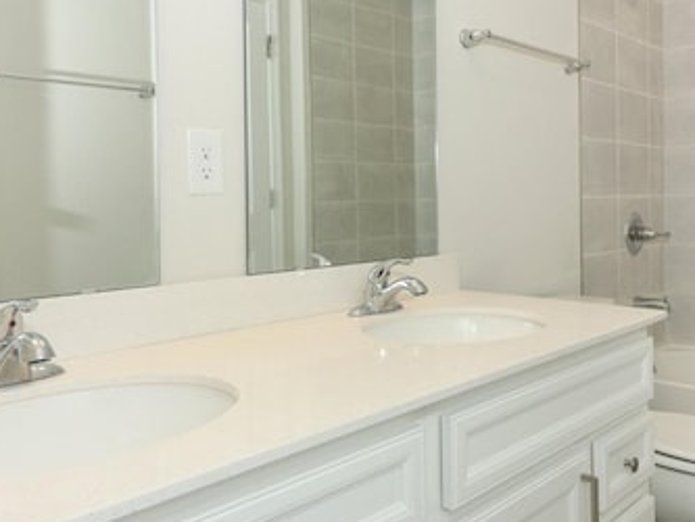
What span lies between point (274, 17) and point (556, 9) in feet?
3.72

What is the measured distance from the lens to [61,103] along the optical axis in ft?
3.33

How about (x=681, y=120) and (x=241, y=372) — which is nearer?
(x=241, y=372)

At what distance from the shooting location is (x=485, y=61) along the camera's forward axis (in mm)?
1732

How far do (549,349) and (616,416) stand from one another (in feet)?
1.06

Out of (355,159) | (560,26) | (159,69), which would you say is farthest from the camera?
(560,26)

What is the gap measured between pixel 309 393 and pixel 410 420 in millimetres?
130

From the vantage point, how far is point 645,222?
8.28 ft

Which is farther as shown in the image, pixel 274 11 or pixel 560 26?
pixel 560 26

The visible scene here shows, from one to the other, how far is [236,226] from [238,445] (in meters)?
0.63

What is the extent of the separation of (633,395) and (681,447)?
53 cm

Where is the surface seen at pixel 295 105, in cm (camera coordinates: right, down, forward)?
(-11, -32, 131)

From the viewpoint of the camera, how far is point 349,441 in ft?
2.42

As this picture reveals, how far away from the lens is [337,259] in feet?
4.60

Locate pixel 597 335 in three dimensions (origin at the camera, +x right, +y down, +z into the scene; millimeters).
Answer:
(434, 126, 1118)

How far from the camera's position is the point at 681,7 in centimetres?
254

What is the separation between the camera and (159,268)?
111 centimetres

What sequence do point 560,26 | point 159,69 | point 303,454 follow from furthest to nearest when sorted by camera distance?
1. point 560,26
2. point 159,69
3. point 303,454

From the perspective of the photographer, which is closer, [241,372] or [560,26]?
[241,372]

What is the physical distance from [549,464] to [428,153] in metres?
0.80

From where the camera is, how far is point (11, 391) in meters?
0.85

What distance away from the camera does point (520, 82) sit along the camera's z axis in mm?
1861

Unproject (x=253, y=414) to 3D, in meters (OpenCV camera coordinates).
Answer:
(-0.10, 0.17, 0.73)
